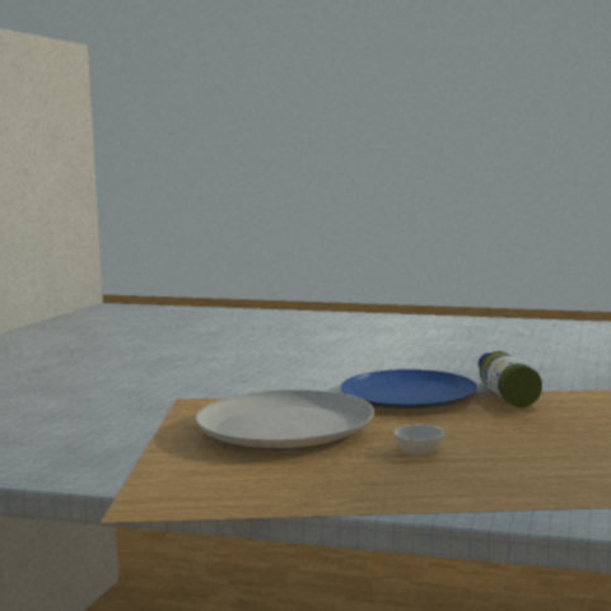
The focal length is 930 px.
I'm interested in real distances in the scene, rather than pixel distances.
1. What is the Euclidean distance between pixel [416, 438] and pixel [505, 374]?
18.3 centimetres
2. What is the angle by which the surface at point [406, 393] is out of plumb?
90°
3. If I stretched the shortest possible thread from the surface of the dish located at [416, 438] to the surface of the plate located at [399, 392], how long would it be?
10.5 centimetres
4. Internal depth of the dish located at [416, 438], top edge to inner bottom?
1.5 centimetres
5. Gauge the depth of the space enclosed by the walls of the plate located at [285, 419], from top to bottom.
1.6 centimetres
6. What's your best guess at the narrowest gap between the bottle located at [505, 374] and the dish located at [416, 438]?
16.2 centimetres
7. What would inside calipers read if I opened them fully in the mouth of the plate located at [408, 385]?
17.4 centimetres
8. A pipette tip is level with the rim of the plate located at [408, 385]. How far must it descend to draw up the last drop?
1.0 centimetres
